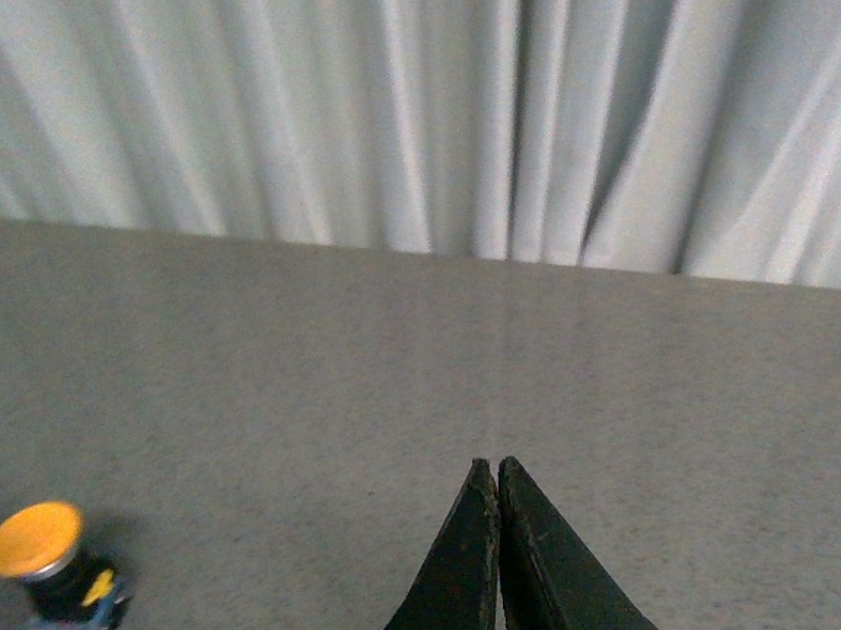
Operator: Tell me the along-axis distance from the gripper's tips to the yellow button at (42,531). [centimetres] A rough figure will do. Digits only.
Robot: 11
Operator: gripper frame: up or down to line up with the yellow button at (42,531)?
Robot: down
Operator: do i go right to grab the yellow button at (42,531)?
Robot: no
